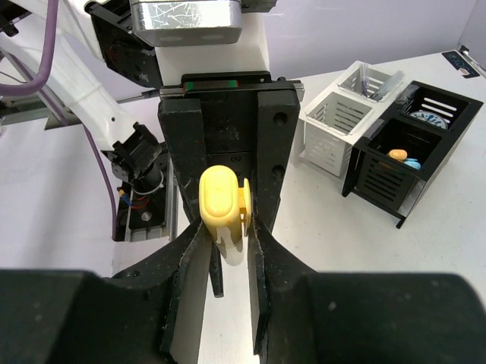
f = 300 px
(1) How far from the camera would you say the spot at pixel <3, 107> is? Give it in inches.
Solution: approx. 34.0 inches
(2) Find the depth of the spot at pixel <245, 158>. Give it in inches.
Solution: approx. 7.2 inches
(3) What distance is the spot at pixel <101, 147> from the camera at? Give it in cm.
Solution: approx. 48.2 centimeters
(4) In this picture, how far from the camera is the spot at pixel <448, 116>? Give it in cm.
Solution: approx. 48.2 centimeters
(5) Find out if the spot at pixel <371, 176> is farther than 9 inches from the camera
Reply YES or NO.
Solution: YES
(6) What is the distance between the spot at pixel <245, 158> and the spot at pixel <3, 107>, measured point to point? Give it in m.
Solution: approx. 1.003 meters
